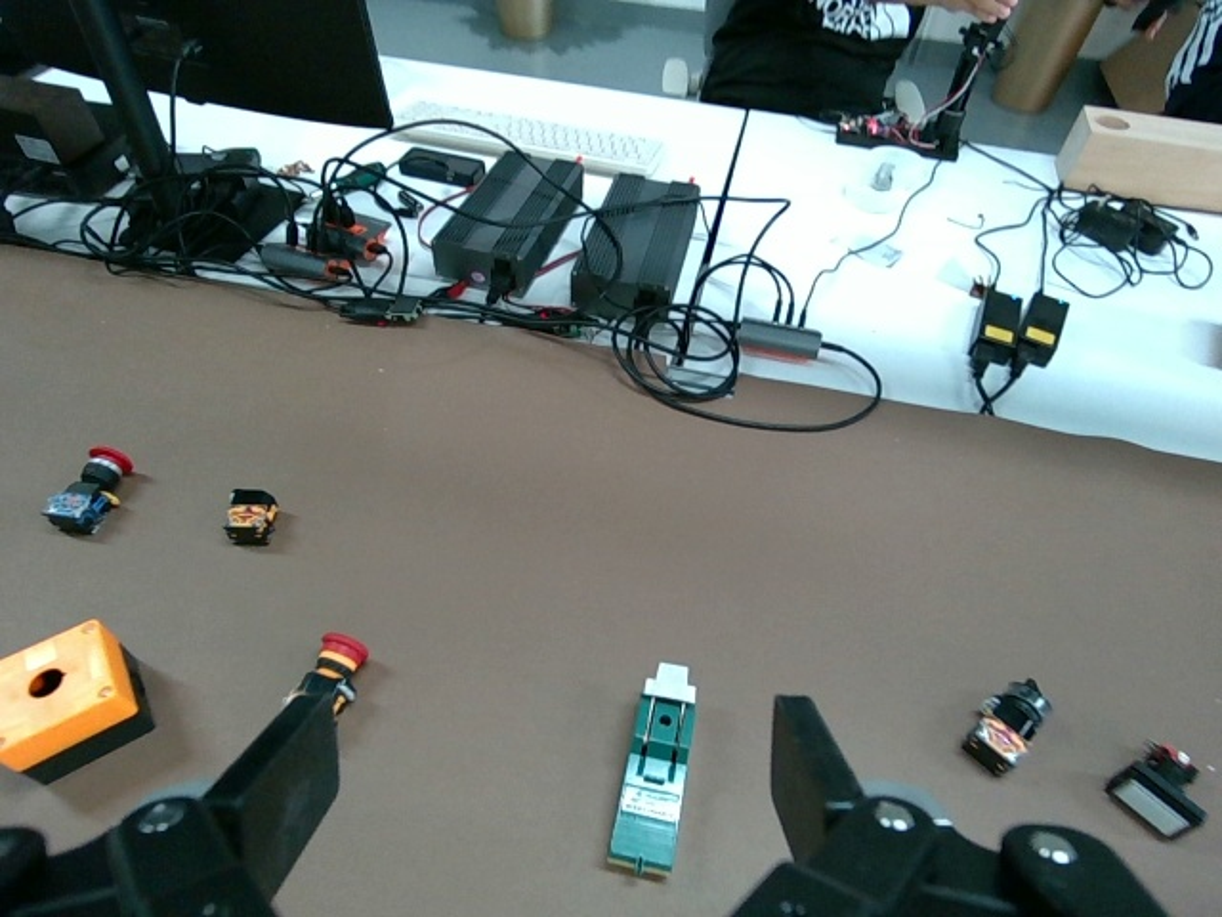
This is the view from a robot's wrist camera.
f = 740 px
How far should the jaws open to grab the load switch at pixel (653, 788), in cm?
My estimate is 4.4 centimetres.

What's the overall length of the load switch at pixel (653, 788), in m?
Probably 0.143 metres.

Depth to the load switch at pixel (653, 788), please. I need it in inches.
It's about 20.2 inches away.

